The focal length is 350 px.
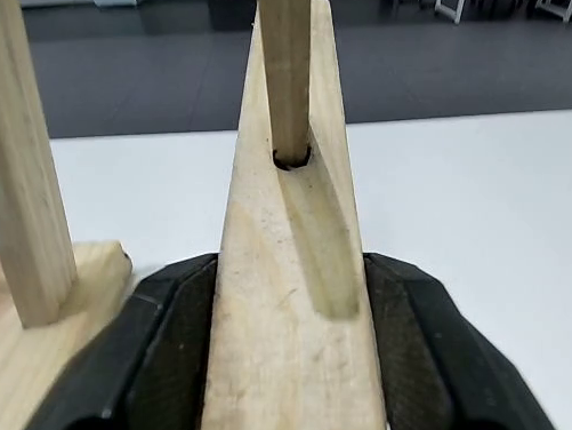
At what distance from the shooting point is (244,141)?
0.118 metres

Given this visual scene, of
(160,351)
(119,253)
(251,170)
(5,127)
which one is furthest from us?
(119,253)

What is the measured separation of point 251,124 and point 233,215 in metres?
0.039

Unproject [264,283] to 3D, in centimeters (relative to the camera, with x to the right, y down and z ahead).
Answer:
(-0.6, 1.7, 8.7)

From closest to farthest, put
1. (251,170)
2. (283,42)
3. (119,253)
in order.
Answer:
(283,42), (251,170), (119,253)

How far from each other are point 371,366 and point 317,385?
1.3 cm

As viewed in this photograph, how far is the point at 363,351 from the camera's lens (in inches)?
3.04

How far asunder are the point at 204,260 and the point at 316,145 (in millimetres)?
52

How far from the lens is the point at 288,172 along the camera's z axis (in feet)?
0.355

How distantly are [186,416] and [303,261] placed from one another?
4.4 cm

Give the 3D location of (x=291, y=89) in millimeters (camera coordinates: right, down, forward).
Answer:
(2, -32, 91)

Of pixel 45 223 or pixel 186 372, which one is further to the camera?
pixel 45 223

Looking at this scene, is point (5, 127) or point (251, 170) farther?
point (5, 127)

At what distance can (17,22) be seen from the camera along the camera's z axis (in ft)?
0.487

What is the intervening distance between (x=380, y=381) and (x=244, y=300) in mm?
37

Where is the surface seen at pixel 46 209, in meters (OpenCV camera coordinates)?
(-0.118, -0.002, 0.175)

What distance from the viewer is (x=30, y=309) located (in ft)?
0.587

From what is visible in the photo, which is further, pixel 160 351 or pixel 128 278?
pixel 128 278

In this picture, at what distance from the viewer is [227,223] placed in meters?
0.099

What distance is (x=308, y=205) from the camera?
0.101 metres

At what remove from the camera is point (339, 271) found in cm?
8.9

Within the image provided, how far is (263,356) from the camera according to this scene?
77 mm
